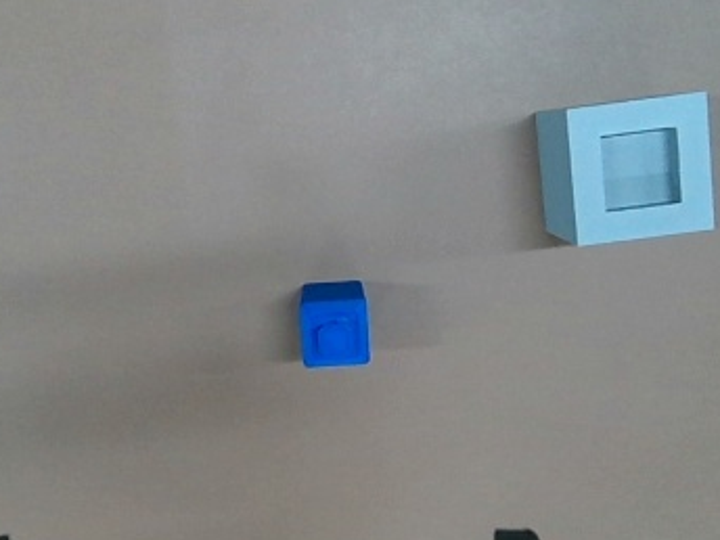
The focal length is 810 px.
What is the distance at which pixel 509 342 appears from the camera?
0.631m

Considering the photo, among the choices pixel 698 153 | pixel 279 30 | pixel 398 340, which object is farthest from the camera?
pixel 398 340

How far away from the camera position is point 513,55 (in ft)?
1.960

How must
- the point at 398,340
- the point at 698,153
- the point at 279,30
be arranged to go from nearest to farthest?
the point at 698,153 < the point at 279,30 < the point at 398,340

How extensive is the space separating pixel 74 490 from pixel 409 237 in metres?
0.335

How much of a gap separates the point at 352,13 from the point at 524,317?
0.862 feet

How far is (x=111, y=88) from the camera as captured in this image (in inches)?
23.15

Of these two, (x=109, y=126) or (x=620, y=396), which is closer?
(x=109, y=126)

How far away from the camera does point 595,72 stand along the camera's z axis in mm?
601

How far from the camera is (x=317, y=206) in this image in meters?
0.609

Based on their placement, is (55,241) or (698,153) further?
(55,241)

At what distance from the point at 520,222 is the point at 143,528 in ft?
1.261

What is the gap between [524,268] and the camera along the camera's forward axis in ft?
2.042

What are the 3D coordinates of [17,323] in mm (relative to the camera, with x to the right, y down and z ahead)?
(-267, 42, 614)

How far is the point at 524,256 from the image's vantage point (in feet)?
2.037

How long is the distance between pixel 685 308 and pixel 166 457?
420mm

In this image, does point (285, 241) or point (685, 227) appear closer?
point (685, 227)

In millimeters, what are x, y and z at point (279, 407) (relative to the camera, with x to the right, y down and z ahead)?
(-64, 107, 633)

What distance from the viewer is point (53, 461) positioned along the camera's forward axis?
63.3 centimetres

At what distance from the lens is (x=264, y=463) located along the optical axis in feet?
2.100

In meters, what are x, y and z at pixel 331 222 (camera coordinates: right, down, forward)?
(-0.022, -0.036, 0.611)

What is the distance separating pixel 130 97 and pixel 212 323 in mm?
182

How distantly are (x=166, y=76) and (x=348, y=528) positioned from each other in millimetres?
381
